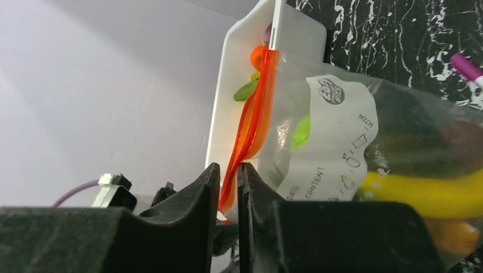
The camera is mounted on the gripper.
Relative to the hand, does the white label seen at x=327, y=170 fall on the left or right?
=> Pretty sure it's right.
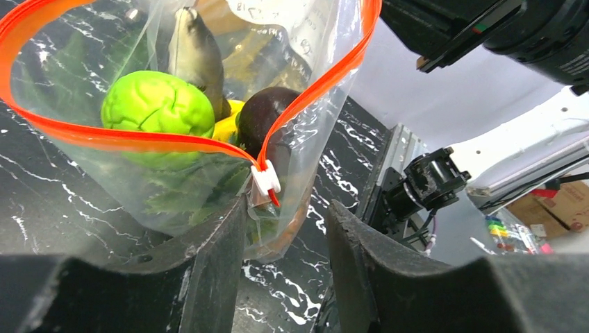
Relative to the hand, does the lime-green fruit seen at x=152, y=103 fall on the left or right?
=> Pretty sure it's left.
